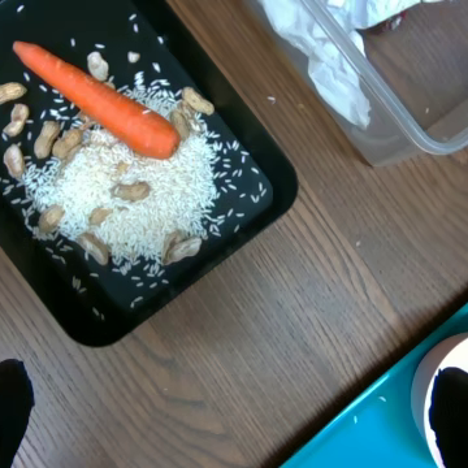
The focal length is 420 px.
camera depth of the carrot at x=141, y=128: 28.7 centimeters
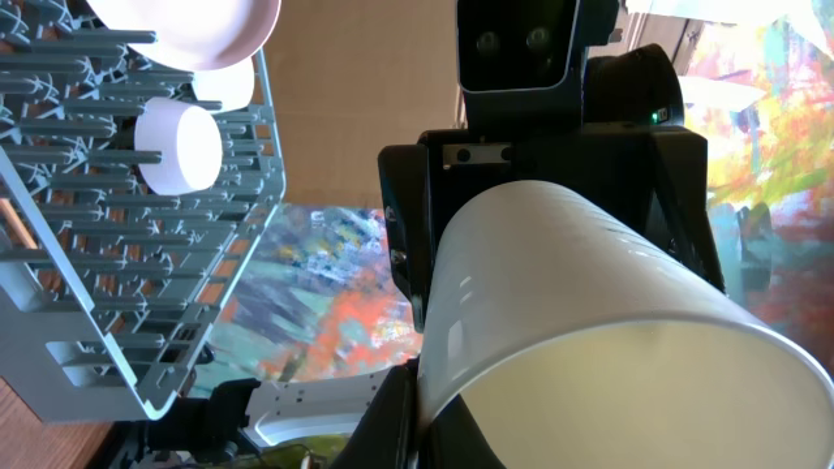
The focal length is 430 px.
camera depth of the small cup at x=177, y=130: 45.4 centimeters
